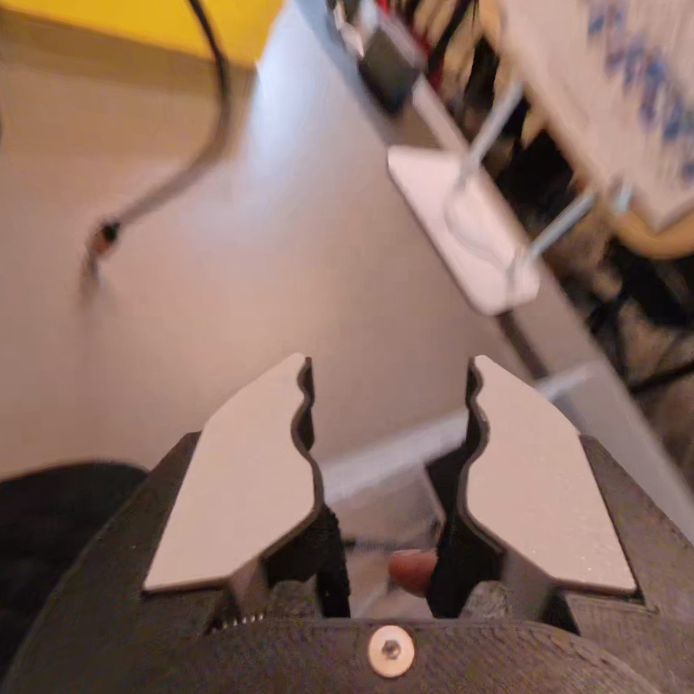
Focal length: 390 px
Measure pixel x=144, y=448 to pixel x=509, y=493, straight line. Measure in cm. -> 20.4 cm.
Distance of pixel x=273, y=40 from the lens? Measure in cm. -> 48.7 cm.
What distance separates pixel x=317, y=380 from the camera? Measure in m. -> 0.289 m.
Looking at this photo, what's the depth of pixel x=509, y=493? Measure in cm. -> 7.1 cm.
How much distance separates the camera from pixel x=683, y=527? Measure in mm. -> 421 mm.
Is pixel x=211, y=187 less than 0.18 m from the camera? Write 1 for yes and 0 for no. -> 0
